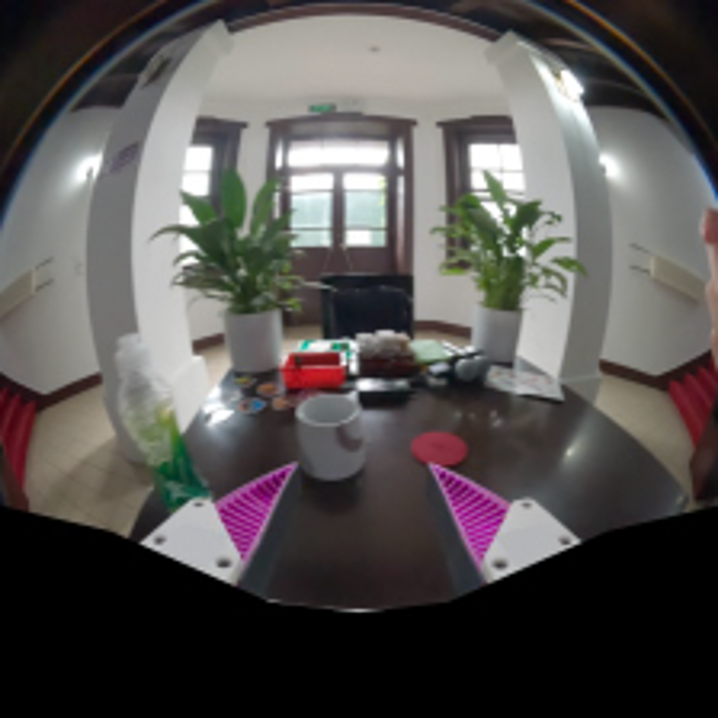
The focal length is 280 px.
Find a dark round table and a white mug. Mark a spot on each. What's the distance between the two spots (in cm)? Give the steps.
Dark round table: pixel (354, 530), depth ~ 27.6 cm
White mug: pixel (331, 437), depth ~ 33.3 cm
Gap in the image plane ~ 10.3 cm
Depth gap = 33.3 - 27.6 = 5.7 cm
Distance = sqrt(gap in the image plane**2 + depth gap**2) = sqrt(10.3**2 + 5.7**2) = 11.8 cm
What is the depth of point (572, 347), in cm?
114.2
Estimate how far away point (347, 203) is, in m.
3.369
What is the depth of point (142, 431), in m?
0.200
